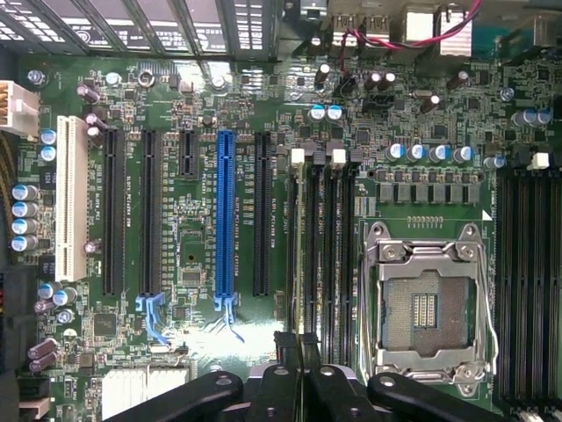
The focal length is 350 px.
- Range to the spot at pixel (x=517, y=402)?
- I'd say 201 millimeters.
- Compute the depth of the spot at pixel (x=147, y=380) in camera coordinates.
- Looks like 188 millimeters.
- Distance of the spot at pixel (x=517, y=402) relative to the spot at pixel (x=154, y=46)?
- They're about 288 millimeters apart.
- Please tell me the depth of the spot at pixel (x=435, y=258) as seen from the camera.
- I'd say 197 millimeters.
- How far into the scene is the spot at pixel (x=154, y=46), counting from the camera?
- I'd estimate 183 millimeters.
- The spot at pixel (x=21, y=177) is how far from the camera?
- 189 millimeters from the camera.
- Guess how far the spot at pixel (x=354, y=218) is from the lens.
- Maybe 200 millimeters.
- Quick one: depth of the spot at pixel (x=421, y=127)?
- Estimated at 203 millimeters.
